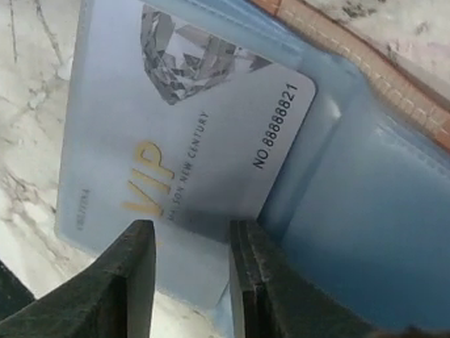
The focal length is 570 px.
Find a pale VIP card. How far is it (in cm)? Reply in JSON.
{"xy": [186, 108], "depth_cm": 14.0}
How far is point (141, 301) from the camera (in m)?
0.12
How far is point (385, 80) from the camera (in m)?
0.12
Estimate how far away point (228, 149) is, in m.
0.14
